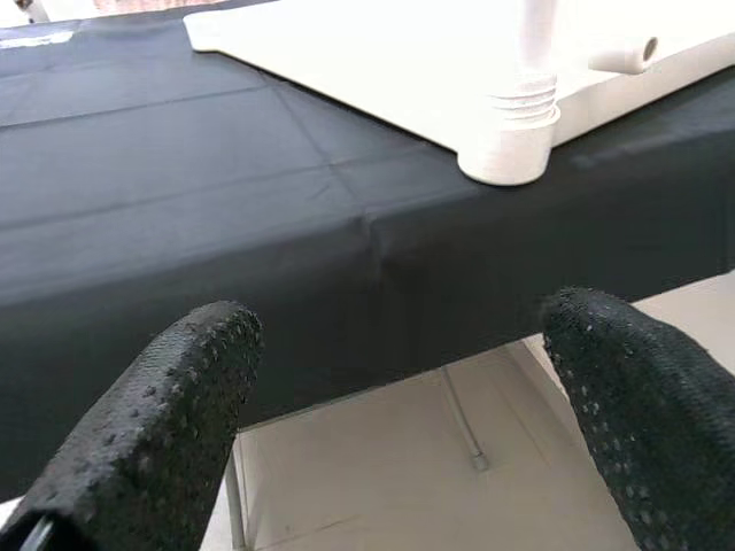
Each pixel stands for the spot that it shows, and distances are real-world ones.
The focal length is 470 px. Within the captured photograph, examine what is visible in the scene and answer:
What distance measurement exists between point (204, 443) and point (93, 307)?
174mm

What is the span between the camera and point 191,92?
421mm

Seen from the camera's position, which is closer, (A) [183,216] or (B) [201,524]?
(B) [201,524]

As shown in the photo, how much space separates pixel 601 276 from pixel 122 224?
10.91 inches

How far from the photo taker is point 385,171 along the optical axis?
280 mm

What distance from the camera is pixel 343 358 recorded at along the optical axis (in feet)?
0.825

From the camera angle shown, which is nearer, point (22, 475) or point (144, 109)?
point (22, 475)

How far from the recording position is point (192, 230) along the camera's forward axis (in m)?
0.242

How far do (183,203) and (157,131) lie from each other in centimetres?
12.3

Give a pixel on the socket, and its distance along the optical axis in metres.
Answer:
(507,149), 0.236 metres

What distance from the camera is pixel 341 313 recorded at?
243 mm

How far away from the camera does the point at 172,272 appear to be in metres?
0.223

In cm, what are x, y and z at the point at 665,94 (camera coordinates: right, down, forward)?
(20.9, -13.0, 33.1)

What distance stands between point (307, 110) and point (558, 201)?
20.9cm

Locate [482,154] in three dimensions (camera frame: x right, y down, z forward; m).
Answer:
(0.058, -0.064, 0.242)

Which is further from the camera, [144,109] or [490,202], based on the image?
[144,109]

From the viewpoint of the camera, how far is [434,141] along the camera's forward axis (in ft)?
1.002

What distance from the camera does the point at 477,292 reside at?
0.263 metres
